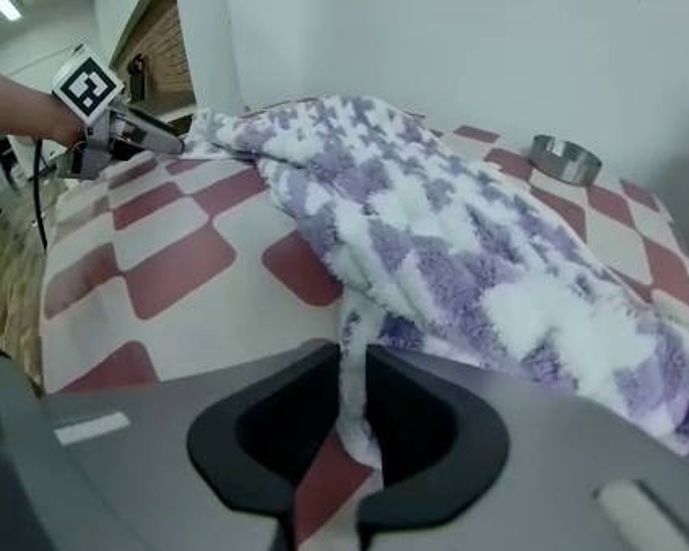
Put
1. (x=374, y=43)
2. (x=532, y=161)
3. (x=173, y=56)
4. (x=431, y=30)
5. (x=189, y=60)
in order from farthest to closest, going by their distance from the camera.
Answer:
(x=173, y=56), (x=189, y=60), (x=374, y=43), (x=431, y=30), (x=532, y=161)

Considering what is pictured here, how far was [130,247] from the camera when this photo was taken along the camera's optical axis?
0.178 meters

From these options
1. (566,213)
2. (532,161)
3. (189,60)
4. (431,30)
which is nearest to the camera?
(566,213)

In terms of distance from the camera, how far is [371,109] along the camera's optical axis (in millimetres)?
289

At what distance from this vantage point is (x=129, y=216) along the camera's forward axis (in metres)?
0.210

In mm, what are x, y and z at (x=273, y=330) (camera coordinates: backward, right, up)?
(-133, -38, -31)

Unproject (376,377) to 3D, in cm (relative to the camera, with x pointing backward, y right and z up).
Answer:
(-10.1, 1.3, -4.3)

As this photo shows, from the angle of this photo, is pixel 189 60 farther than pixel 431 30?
Yes

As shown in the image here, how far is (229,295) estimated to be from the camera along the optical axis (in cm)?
14.8

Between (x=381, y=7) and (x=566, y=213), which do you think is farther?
(x=381, y=7)

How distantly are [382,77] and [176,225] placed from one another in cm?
51.1

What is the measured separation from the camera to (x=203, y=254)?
0.172m

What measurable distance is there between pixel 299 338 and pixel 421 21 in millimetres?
556

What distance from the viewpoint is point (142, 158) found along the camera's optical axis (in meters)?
0.326

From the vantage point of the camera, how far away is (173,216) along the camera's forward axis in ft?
0.672

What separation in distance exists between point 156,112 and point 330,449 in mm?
1358

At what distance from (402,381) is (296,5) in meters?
0.813

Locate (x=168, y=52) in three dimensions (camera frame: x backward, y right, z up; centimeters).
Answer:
(-100.8, -122.1, 141.4)

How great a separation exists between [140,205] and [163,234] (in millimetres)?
86

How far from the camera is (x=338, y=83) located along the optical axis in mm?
502

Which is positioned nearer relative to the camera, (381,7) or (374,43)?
(381,7)

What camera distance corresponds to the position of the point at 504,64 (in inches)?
10.69

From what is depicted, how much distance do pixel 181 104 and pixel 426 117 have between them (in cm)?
117.4
